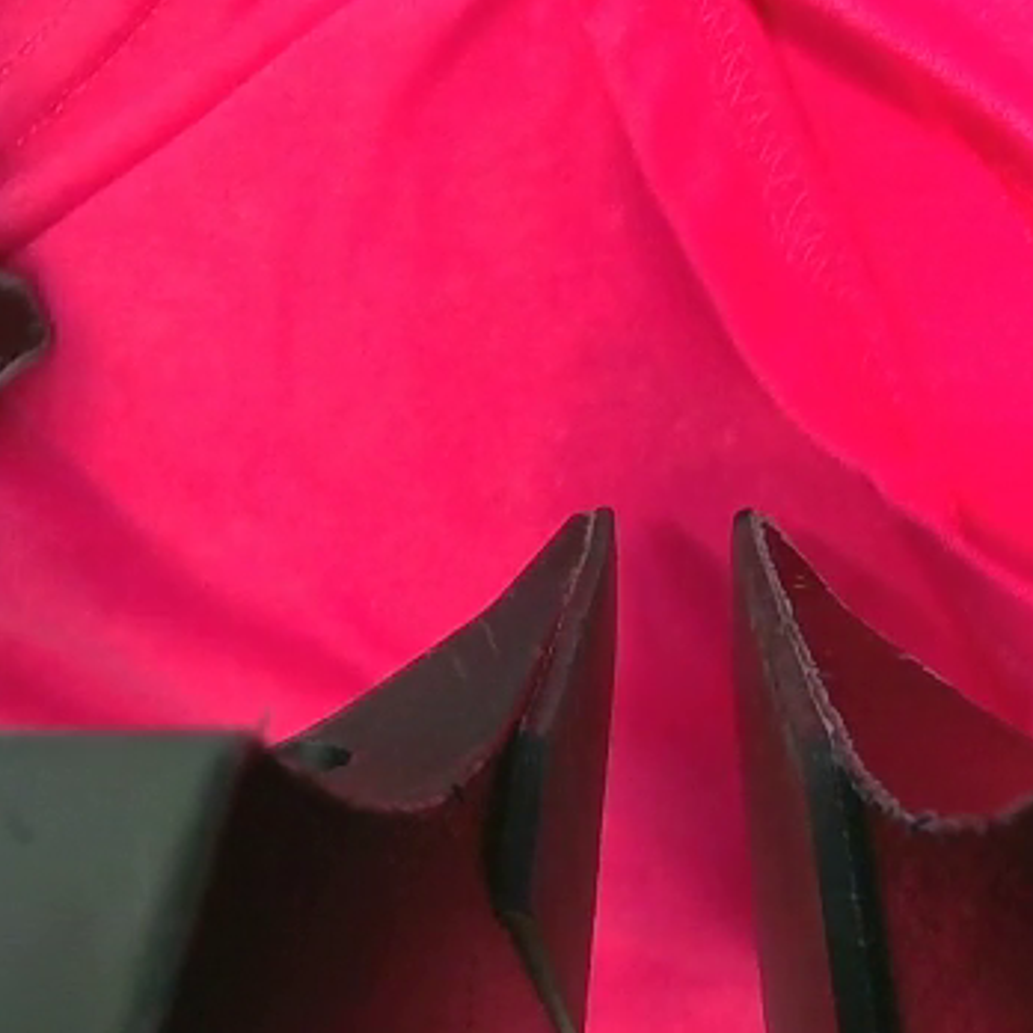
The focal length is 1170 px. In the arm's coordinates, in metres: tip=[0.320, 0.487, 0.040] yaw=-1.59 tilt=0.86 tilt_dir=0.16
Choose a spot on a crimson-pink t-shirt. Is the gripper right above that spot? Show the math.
Crimson-pink t-shirt: pixel (989, 126)
Spot straight below the gripper: (693, 527)
Gap right in the picture ≈ 0.040 m
Gap up in the picture ≈ 0.053 m
Picture right, in the arm's axes = (cos(yaw), sin(yaw)) = (cos(-1.59), sin(-1.59)) = (-0.019, -1.000)
Picture up, in the arm's axes = (-sin(yaw), cos(yaw)) = (1.000, -0.019)
Move = gap right × picture right + gap up × picture up = 0.040 × (-0.019, -1.000) + 0.053 × (1.000, -0.019) = (0.052, -0.041) m
Goal = tip + move = (0.320, 0.487) + (0.052, -0.041) = (0.372, 0.446) m
Distance to move = √(0.052² + (-0.041)²) = 0.066 m
Lined up (within 0.02 m)? 0.066 ≥ 0.02, so no
